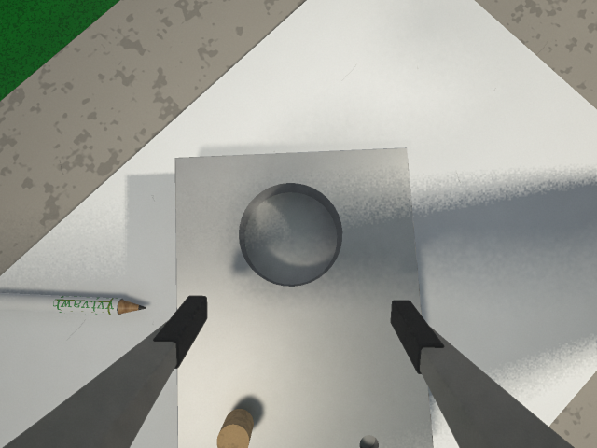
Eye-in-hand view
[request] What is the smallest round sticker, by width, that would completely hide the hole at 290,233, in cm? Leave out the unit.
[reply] 5.2
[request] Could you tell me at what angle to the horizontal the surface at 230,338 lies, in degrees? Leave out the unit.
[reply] 0
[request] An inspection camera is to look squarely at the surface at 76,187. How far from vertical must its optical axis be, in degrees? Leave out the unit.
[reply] 0
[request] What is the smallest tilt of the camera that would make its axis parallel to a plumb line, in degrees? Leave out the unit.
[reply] 7
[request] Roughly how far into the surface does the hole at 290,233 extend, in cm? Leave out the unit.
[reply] 2.3
